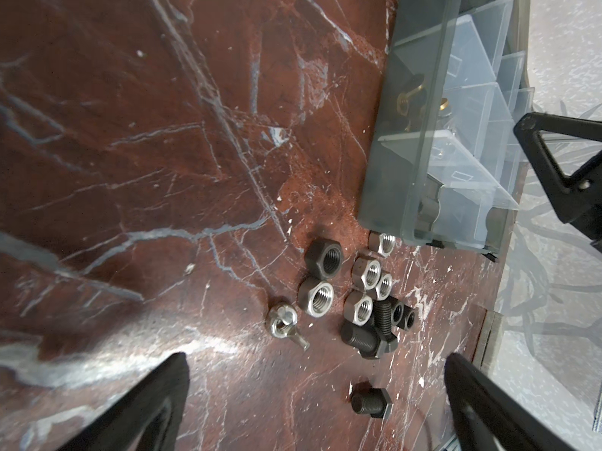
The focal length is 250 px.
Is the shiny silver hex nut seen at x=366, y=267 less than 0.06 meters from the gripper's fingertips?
nope

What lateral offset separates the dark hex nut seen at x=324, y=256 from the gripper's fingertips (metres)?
right 0.005 meters

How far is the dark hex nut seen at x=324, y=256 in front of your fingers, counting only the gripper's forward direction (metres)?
0.077 meters

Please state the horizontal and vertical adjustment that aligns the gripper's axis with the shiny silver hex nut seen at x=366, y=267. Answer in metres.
right 0.040 meters, down 0.032 meters

